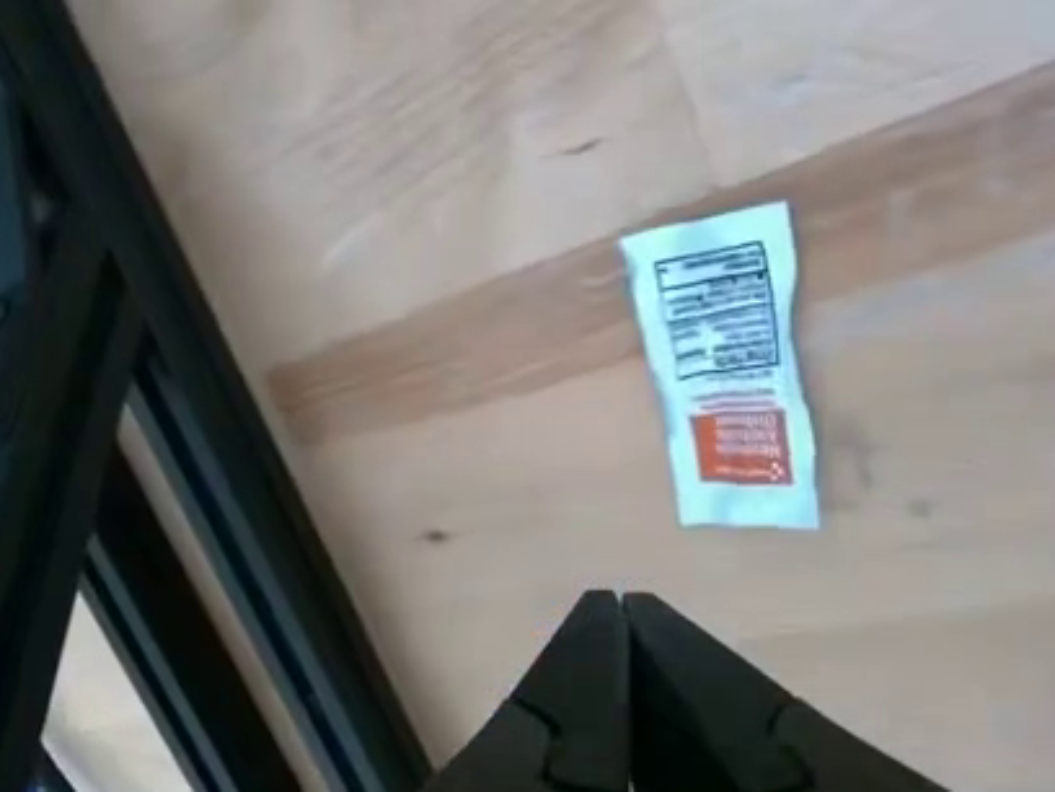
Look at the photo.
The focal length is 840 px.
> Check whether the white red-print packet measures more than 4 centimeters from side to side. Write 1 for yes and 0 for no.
0
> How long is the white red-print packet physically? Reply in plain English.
Physically, the white red-print packet is about 6.4 centimeters in length.
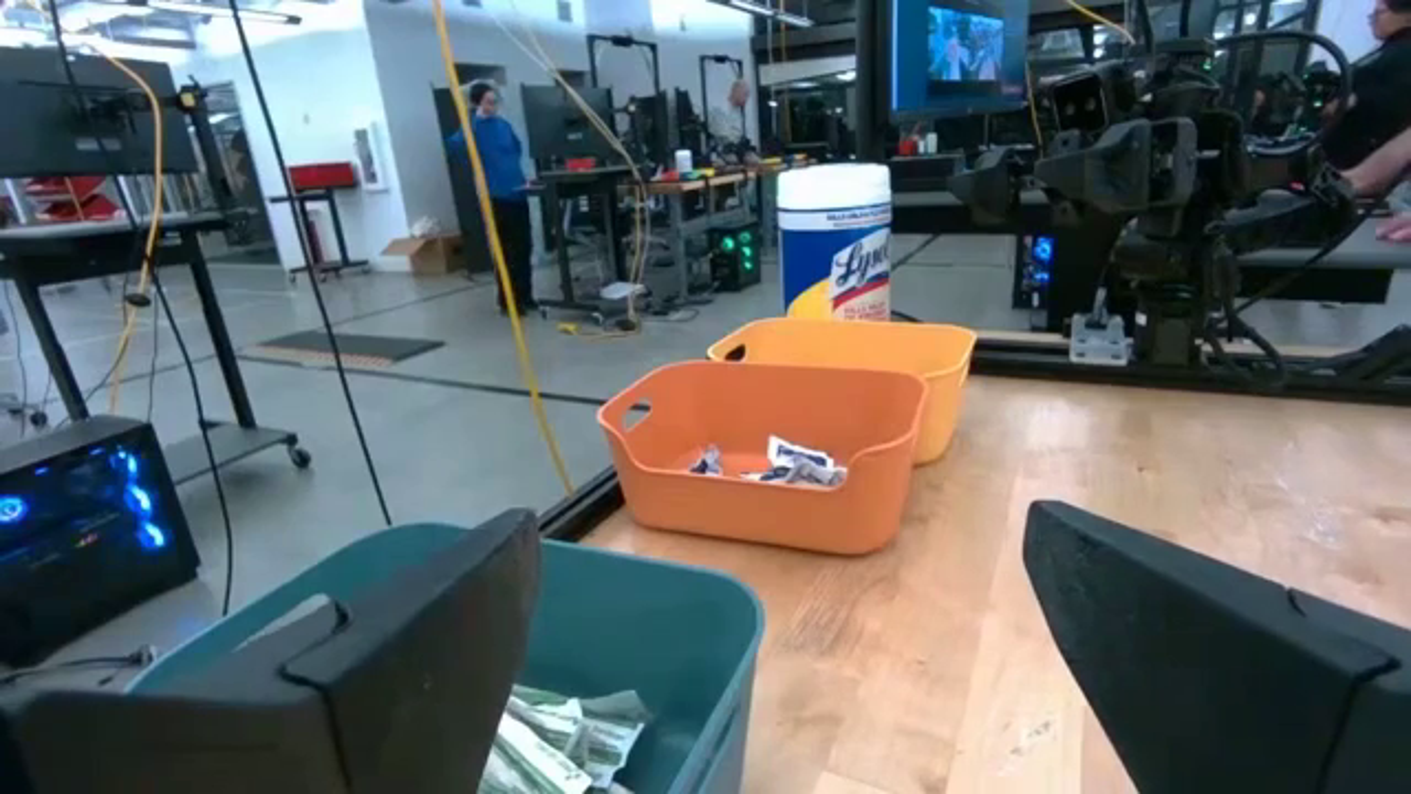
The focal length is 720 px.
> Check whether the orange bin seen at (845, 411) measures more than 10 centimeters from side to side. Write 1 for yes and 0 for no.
1
